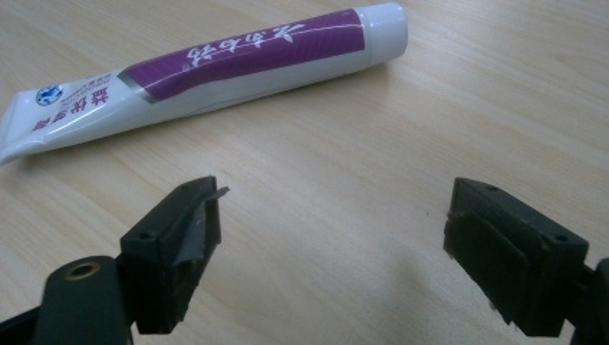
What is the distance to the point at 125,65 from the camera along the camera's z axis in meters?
0.182

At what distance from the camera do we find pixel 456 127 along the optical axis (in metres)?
0.156

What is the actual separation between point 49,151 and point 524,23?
0.907ft

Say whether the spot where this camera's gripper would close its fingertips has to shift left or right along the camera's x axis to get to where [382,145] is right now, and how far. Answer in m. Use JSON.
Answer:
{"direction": "right", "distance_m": 0.030}

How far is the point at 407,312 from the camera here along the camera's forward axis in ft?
0.387

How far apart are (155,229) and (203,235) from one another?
0.056 feet

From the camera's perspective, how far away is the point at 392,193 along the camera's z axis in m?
0.140

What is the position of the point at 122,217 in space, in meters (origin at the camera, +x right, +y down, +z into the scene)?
(-0.081, 0.020, 0.138)

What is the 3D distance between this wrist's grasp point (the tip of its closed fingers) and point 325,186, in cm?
3.1

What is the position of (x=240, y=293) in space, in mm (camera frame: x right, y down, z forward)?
(-25, 48, 123)

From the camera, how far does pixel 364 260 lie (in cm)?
12.7

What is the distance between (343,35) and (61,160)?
15.0 cm

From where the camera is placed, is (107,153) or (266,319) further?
(107,153)

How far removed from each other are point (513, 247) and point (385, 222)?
6.7 centimetres

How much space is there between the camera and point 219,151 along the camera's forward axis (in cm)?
15.3

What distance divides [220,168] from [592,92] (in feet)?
0.636

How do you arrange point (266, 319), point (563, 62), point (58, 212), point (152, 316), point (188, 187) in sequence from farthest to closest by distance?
point (563, 62)
point (58, 212)
point (266, 319)
point (188, 187)
point (152, 316)

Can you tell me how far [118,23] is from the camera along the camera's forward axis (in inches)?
7.88

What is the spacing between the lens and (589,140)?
0.487 feet

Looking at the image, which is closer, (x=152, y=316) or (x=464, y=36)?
(x=152, y=316)

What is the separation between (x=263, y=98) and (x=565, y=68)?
0.166 m

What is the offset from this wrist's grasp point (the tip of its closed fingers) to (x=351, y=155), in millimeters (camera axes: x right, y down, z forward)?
(14, -14, 37)

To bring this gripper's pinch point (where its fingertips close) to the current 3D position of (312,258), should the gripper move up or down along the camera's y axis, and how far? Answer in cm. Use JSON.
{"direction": "down", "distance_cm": 2.9}

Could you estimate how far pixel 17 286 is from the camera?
0.126 metres

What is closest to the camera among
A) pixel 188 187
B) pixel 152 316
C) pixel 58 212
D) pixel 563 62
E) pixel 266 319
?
pixel 152 316

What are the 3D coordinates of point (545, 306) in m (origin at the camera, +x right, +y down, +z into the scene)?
(0.050, 0.028, 0.064)

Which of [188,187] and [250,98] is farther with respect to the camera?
[250,98]
